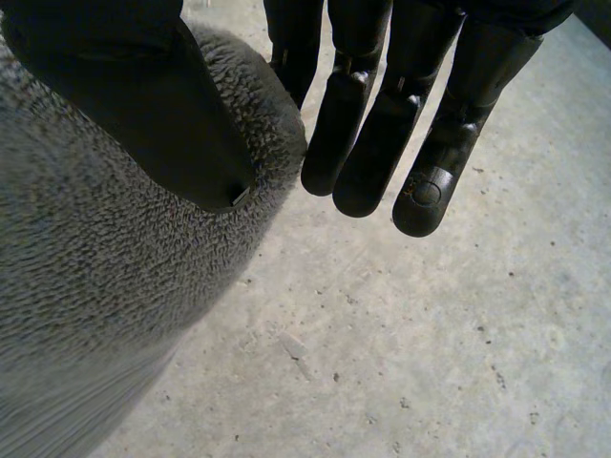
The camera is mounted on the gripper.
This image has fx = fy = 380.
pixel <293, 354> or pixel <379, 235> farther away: Pixel <379, 235>.
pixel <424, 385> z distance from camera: 0.554 m.
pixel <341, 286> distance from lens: 0.578 m.
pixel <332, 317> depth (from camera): 0.556 m.
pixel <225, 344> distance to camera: 0.505 m.
